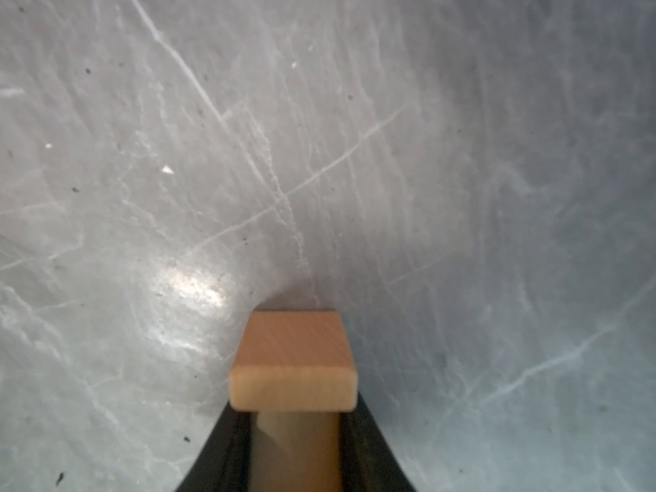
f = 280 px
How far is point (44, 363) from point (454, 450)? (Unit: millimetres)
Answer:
149 millimetres
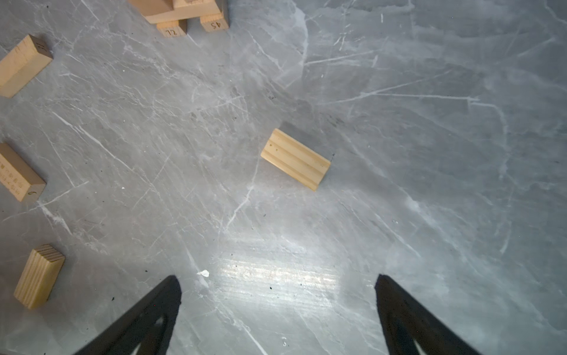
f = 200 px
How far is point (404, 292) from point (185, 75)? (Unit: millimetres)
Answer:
244 millimetres
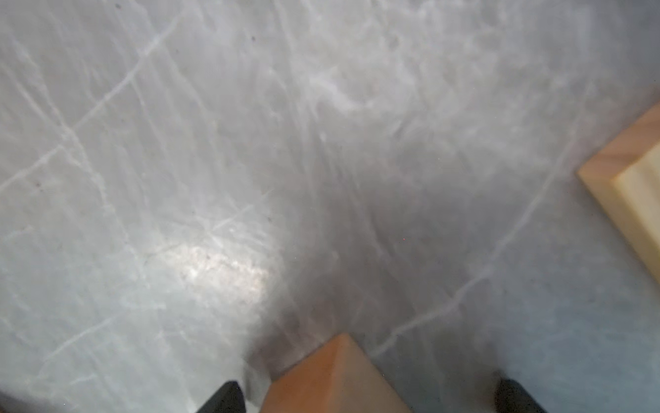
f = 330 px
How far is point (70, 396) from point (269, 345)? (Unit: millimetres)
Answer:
68 millimetres
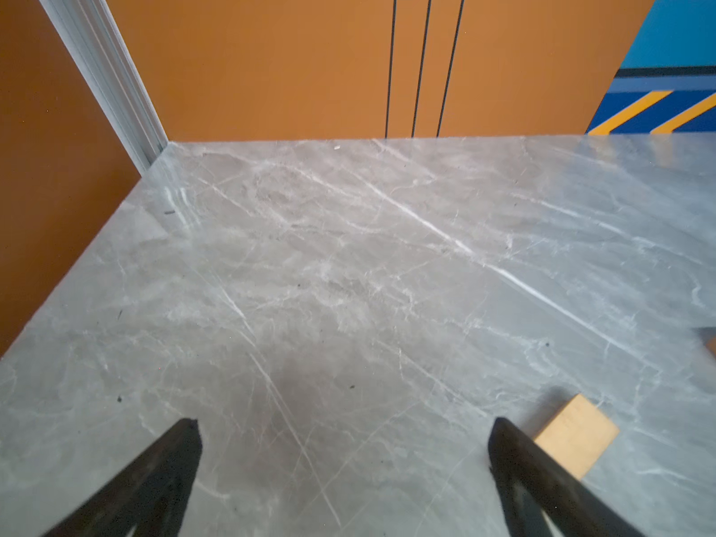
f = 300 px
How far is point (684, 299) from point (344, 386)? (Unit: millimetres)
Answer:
287 millimetres
